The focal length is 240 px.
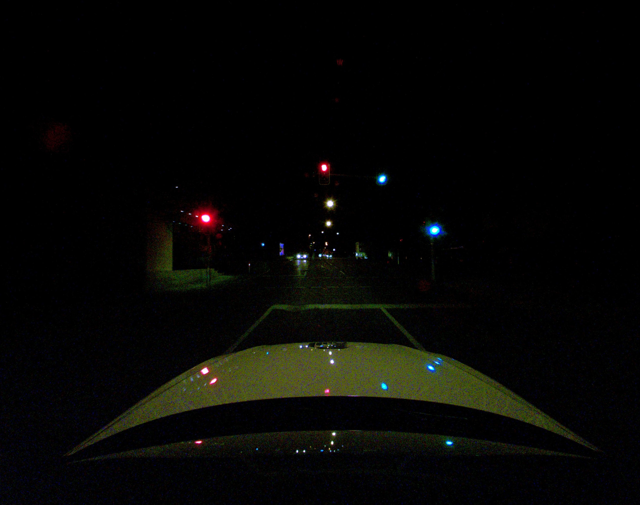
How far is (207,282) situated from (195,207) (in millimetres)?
4287

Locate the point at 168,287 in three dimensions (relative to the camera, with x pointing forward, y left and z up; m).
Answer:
(9.99, 6.50, -1.51)

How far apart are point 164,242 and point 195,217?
1.83m

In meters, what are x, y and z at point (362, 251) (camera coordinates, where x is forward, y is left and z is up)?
(34.74, -5.44, 0.00)

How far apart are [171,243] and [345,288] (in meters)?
7.76

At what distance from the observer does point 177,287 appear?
10.1m

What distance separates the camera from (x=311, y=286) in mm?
10563

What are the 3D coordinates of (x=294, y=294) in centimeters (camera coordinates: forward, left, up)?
(858, 108, -154)

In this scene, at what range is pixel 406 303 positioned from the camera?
6.85 meters

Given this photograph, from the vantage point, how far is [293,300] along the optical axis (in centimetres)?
755

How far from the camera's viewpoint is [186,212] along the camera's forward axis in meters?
10.0

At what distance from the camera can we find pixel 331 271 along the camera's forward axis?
19.1 m

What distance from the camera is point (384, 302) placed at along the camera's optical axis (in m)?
7.10

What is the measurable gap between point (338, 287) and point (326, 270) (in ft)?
31.8

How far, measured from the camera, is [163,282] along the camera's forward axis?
9.93 m

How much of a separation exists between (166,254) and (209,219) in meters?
2.24

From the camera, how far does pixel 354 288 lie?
32.7 ft
